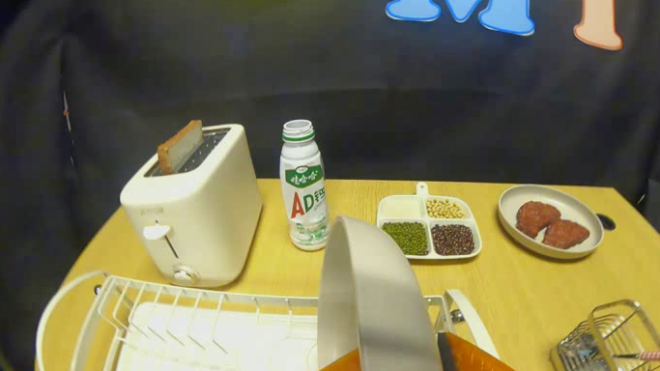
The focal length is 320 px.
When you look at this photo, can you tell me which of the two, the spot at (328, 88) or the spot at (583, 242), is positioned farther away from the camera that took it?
the spot at (328, 88)
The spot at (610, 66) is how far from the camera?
53.5cm
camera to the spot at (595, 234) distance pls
35.0cm
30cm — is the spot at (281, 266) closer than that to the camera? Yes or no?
no
